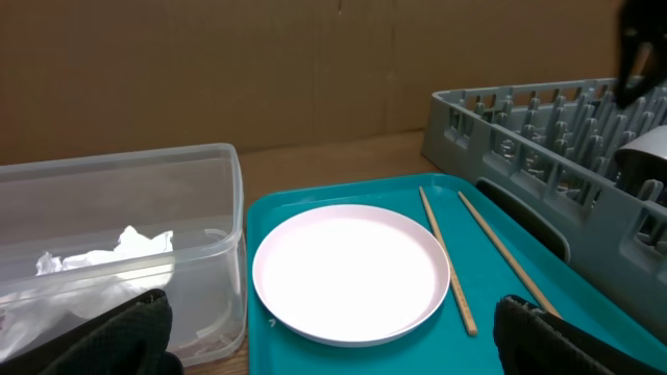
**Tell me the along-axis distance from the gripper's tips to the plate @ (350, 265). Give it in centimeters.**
20.4 cm

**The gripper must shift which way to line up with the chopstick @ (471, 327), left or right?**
Right

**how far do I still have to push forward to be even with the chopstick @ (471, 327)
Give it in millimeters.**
130 mm

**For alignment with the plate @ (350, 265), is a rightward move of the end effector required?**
Yes

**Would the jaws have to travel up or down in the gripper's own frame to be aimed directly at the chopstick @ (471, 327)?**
Down

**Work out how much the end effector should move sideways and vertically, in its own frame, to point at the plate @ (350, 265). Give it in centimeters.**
1.7 cm right / 14.9 cm down

